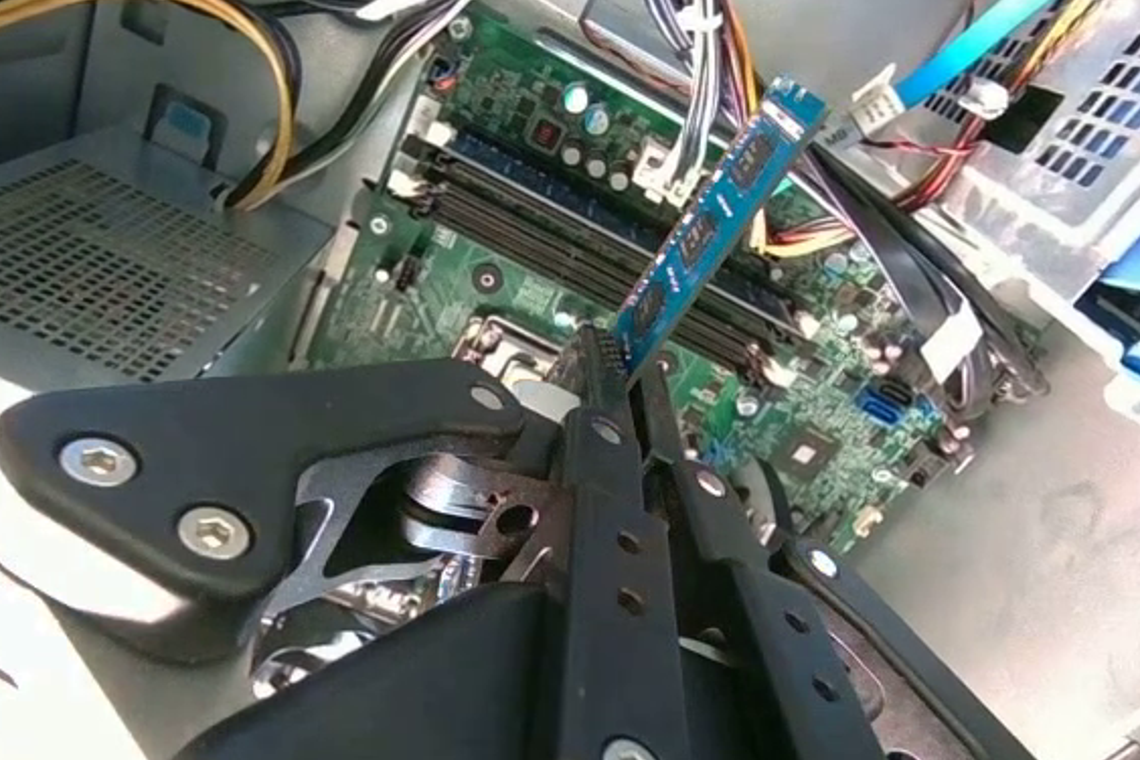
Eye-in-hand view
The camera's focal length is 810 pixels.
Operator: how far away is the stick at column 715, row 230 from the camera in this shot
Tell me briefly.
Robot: From the lens, the stick at column 715, row 230 is about 149 mm away.
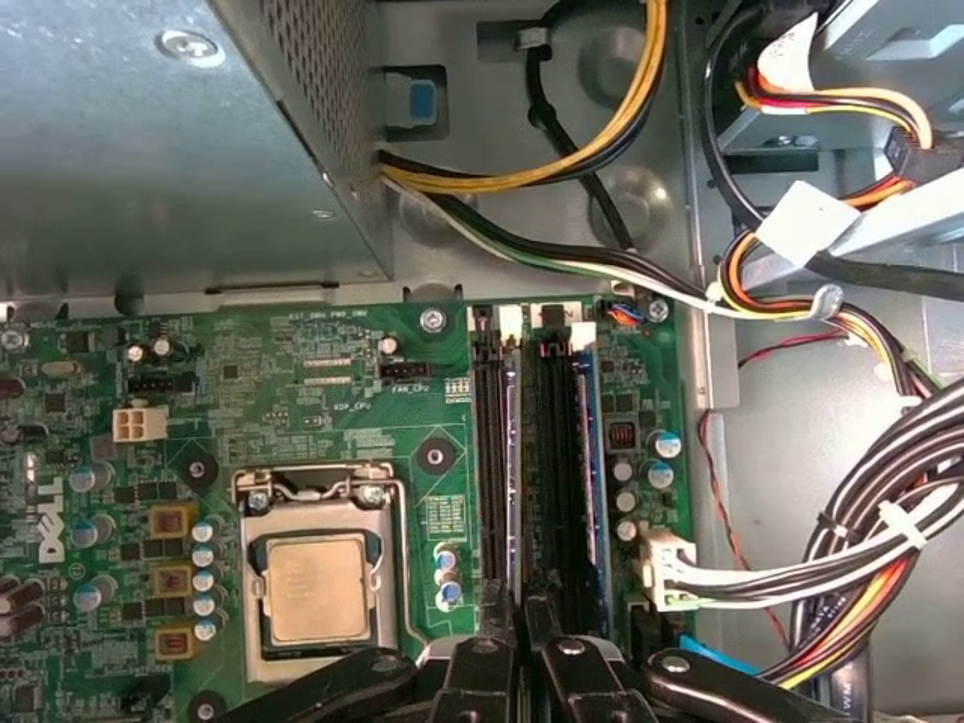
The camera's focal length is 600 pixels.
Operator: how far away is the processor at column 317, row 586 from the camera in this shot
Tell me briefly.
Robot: From the lens, the processor at column 317, row 586 is about 181 mm away.
